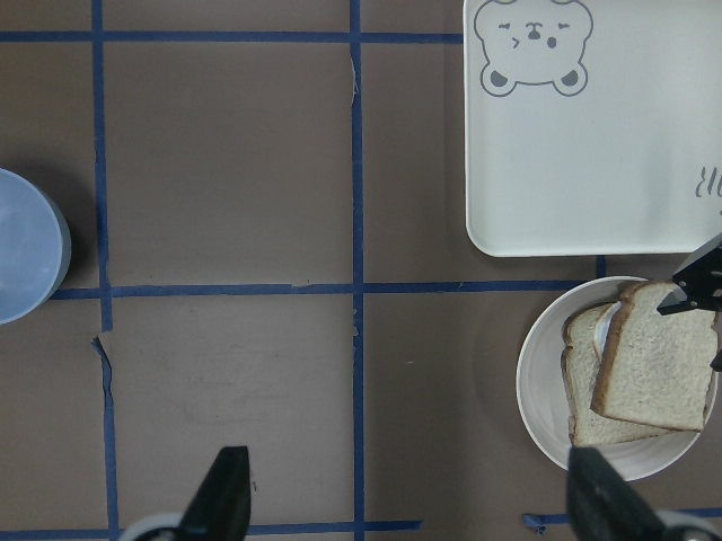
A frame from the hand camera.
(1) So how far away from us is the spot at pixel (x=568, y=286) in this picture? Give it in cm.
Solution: The spot at pixel (x=568, y=286) sits about 51.6 centimeters away.
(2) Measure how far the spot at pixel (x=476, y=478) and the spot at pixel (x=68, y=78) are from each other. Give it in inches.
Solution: I'd say 21.5 inches.
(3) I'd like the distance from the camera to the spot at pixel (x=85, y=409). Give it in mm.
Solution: Depth: 498 millimeters.
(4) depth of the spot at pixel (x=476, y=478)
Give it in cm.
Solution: That's 52.0 centimeters.
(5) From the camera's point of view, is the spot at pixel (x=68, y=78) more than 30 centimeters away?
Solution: yep
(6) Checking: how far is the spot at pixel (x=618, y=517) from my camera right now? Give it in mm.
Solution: 116 millimeters or so.
